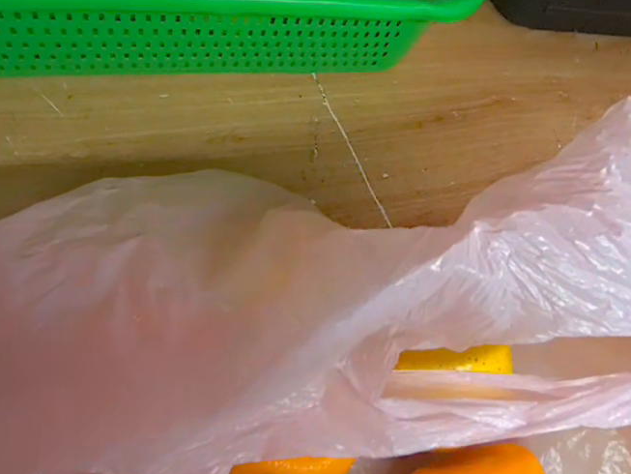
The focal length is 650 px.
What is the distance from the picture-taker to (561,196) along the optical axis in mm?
191

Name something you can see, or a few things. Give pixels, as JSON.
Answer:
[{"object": "open bag", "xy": [221, 336]}]

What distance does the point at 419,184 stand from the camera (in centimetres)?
44.4

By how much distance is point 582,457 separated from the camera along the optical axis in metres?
0.325

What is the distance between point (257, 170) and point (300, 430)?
0.245 metres

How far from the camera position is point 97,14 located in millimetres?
366

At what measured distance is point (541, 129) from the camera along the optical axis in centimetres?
49.1

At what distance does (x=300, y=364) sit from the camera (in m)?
0.188

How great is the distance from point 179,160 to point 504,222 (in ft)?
0.888

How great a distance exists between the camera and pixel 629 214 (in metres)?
0.191

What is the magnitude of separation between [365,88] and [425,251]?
0.306 m

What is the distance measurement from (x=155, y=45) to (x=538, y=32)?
0.322 meters

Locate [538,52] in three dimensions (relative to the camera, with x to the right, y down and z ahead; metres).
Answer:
(0.193, -0.148, 0.529)

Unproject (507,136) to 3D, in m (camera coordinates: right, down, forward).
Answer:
(0.150, -0.072, 0.480)

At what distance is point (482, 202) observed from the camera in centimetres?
19.4
